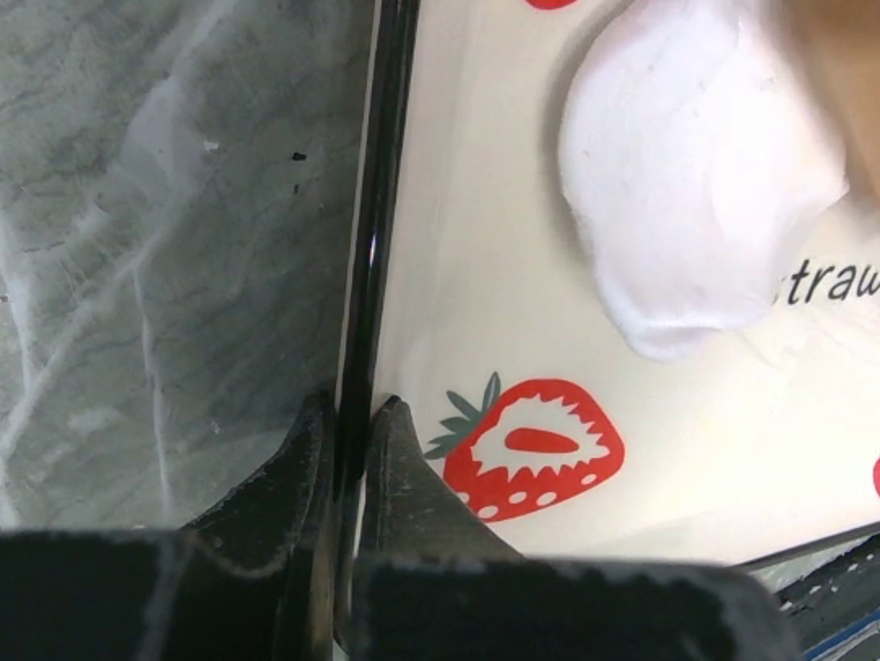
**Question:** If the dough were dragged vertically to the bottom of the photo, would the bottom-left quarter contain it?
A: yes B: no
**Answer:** B

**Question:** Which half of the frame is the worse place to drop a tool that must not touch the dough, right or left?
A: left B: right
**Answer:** B

